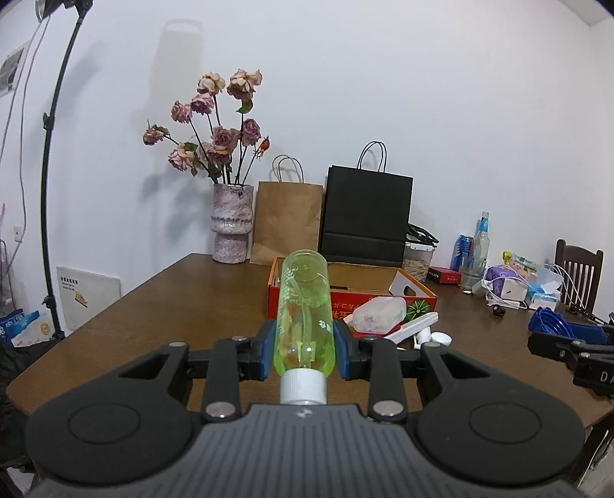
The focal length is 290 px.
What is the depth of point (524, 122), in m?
0.82
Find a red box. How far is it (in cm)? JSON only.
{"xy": [442, 275], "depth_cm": 85.8}
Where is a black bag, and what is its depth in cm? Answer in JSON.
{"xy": [365, 218], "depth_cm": 82.0}
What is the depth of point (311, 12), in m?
0.76
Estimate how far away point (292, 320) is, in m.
0.14
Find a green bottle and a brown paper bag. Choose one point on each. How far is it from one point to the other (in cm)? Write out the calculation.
Green bottle: at (303, 355), depth ≈ 12.2 cm
Brown paper bag: at (288, 210), depth ≈ 86.5 cm
Gap across the image ≈ 19.1 cm
Depth gap = 86.5 − 12.2 = 74.3 cm
Total distance = √(gap across the image² + depth gap²) = √(19.1² + 74.3²) = 76.7 cm
